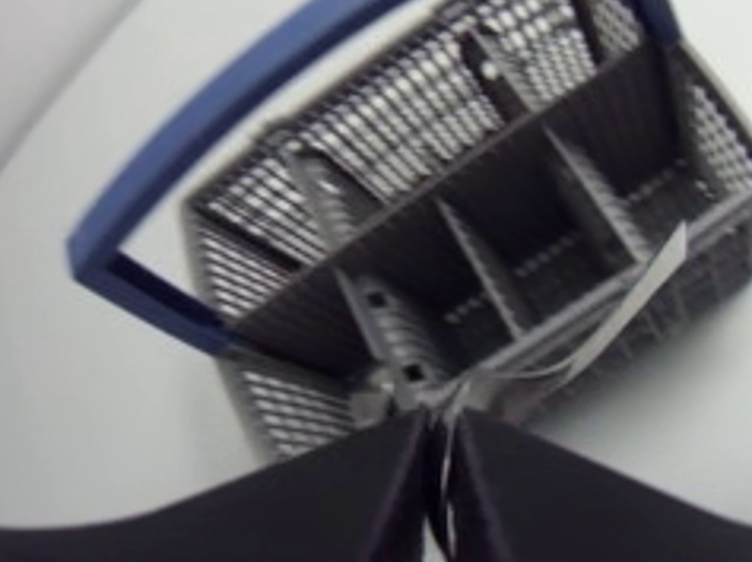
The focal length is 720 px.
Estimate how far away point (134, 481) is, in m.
0.427
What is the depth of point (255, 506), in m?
0.060
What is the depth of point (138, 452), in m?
0.434
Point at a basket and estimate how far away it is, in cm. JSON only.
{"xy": [429, 227], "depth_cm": 29.5}
